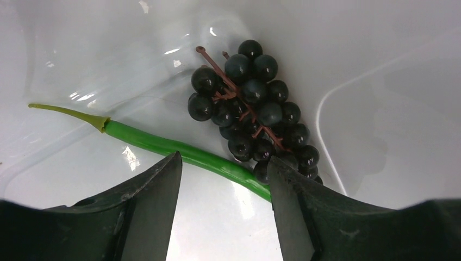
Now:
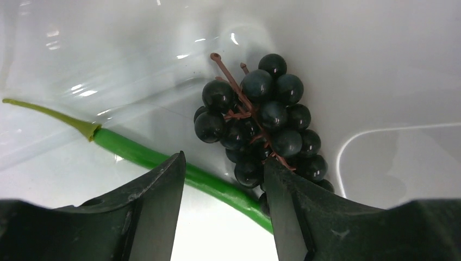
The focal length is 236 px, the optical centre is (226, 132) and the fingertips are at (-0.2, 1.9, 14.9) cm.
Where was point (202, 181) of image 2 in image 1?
[201, 160]
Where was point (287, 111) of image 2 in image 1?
[265, 86]
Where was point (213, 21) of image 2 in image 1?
[194, 19]
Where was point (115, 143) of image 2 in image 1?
[123, 132]
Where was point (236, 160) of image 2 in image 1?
[229, 136]
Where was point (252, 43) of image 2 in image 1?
[231, 33]
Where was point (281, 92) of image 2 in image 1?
[259, 71]
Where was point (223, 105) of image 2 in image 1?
[209, 87]
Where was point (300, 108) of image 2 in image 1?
[277, 83]
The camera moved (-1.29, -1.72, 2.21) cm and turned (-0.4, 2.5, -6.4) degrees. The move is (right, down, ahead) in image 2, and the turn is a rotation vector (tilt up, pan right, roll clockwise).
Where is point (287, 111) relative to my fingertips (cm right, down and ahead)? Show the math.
Match in image 1: (265, 86)
Lens distortion: small
With the camera's turn undone = (265, 86) rotated by (0.4, -2.5, 6.4) degrees = (259, 89)
Disparity in x = 259 - 287 = -28 px
Pixels from centre = 259 - 226 = 33 px
Depth = (focal length * move right - pixels from centre * move ahead) / disparity = (236 * (-1.29) - 33 * 2.21) / (-28) = (-304.44 - 72.93) / (-28) = -377.37 / (-28) = 13.5 cm
Right of the camera = (x - centre x) * depth / focal length = (287 - 226) * 13.5 / 236 = 3.5 cm
Down from the camera = (y - centre y) * depth / focal length = (111 - 132) * 13.5 / 236 = -1.2 cm
From the fingertips = (right, down, depth) - fingertips = (3.5, -1.2, 13.5) - (-0.2, 1.9, 14.9) = (3.7, -3.1, -1.4) cm
Would closing now pinch that exact spot? no
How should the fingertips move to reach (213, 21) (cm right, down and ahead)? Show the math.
Match in image 1: (194, 19)
Lens distortion: small, but there's too little parallax to triangulate reliably
Depth ~ 14.8 cm
Right of the camera = (x - centre x) * depth / focal length = (213 - 226) * 14.8 / 236 = -0.8 cm
Down from the camera = (y - centre y) * depth / focal length = (21 - 132) * 14.8 / 236 = -7.0 cm
From the fingertips = (right, down, depth) - fingertips = (-0.8, -7.0, 14.8) - (-0.2, 1.9, 14.9) = (-0.6, -8.9, -0.1) cm
Would closing now pinch that exact spot? no
